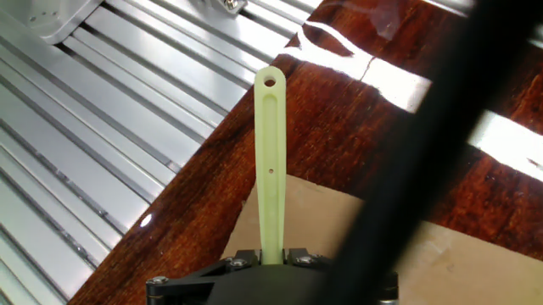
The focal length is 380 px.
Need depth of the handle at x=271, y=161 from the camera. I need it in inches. 6.5 inches
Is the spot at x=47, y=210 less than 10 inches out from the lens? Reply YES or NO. NO
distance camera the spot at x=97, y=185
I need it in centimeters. 40.5 centimeters
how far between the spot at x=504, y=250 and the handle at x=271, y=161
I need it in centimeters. 24.6 centimeters
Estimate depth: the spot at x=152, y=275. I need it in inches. 13.9 inches
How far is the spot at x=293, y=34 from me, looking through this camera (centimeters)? 44.0 centimeters
